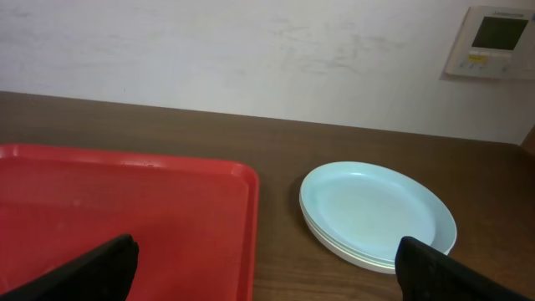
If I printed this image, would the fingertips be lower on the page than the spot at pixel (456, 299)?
no
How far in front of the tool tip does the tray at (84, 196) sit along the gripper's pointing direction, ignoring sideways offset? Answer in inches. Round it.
9 inches
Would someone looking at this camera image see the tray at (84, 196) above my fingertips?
yes
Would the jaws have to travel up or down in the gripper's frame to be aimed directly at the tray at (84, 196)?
down
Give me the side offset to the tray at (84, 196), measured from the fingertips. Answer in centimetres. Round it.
23 centimetres left
